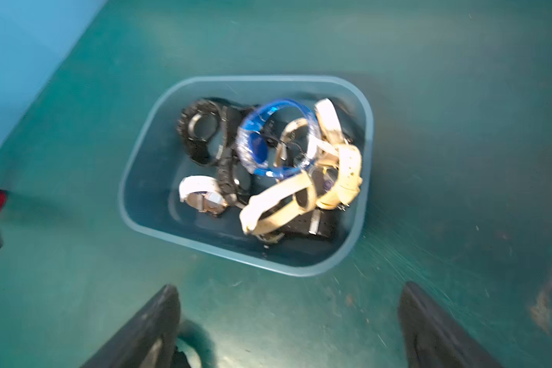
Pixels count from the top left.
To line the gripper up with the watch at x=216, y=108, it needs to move 7.4 cm left.
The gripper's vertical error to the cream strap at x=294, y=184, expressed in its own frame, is 3.2 cm down.
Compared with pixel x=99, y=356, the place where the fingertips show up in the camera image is higher.
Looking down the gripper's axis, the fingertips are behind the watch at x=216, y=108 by 22.2 cm.
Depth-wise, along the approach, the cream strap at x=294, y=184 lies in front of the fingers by 13.2 cm.
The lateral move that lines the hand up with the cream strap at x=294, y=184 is 1.0 cm right.
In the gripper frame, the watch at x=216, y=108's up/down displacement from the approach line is 0.4 cm up.
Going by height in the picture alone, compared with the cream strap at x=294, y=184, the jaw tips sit lower.
